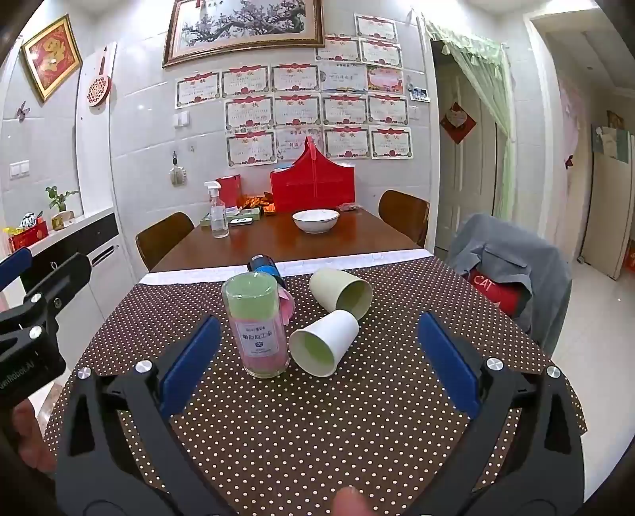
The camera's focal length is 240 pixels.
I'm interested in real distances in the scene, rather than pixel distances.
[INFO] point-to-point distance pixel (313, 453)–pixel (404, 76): 1.723 m.
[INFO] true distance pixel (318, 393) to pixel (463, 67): 2.027 m.
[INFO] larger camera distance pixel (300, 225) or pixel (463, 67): Pixel (463, 67).
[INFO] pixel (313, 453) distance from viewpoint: 0.188 m.
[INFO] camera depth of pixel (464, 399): 0.062 m.
